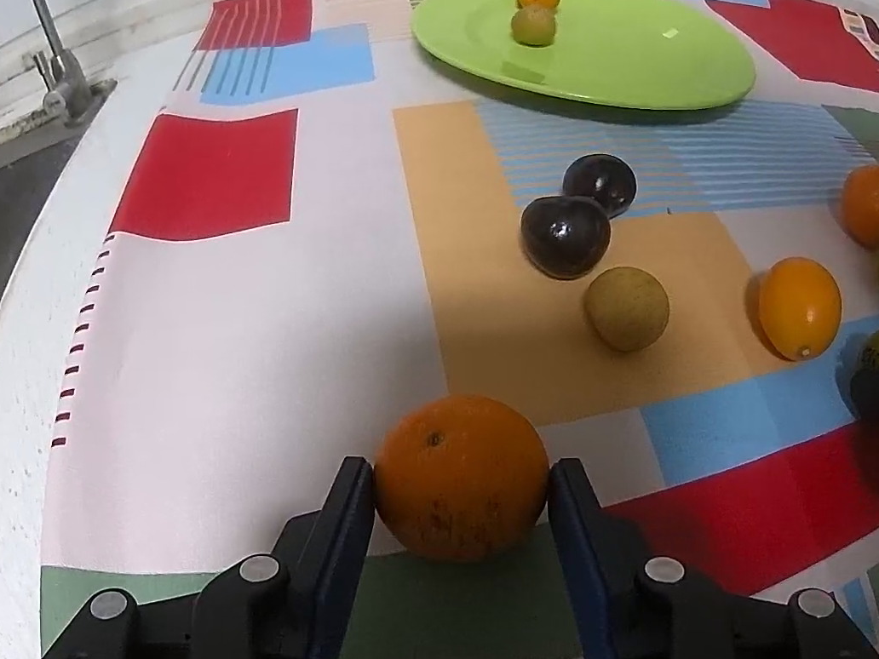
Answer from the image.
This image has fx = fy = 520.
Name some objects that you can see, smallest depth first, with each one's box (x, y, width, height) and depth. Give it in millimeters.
- dark purple plum: [520, 196, 91, 83]; 166 mm
- dark purple plum: [562, 154, 75, 65]; 185 mm

